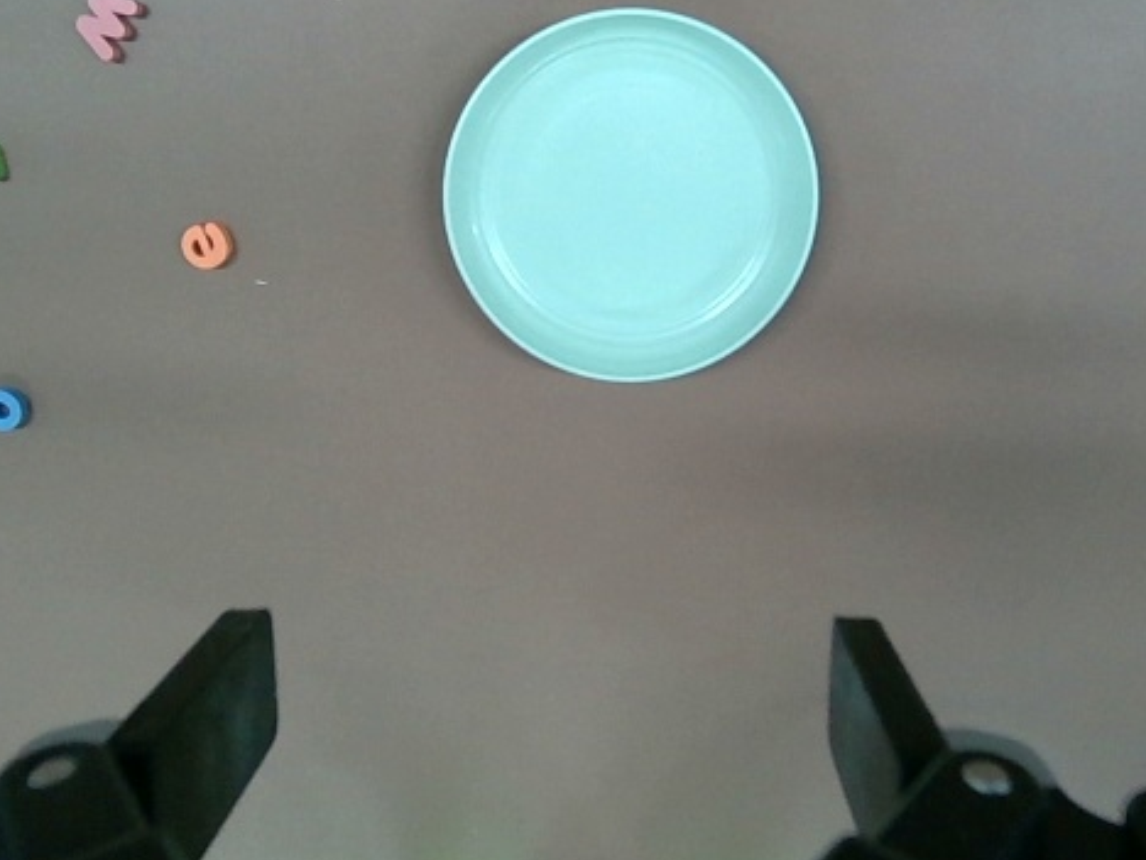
How far back from the lens is the green plate, in cm?
Answer:
52.1
Can the hand, opened 10 centimetres, get around the green plate? True or false?
Answer:
False.
